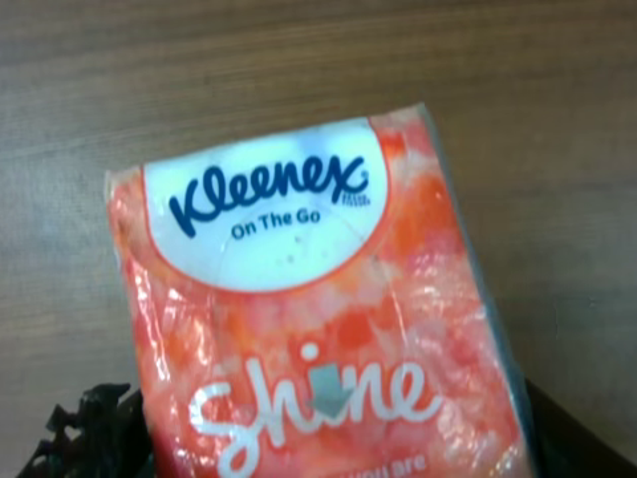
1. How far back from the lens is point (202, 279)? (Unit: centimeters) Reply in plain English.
Approximately 6.7 cm.
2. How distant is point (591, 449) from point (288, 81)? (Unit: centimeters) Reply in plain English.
Looks like 21.2 cm.
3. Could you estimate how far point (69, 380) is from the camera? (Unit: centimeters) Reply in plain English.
Point (69, 380) sits about 23.4 cm away.
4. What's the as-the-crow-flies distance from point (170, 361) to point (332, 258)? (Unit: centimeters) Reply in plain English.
Around 2.8 cm.
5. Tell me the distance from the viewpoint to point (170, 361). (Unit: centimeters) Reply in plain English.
Around 6.4 cm.
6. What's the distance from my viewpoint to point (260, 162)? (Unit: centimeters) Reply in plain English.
7.1 cm from the camera.
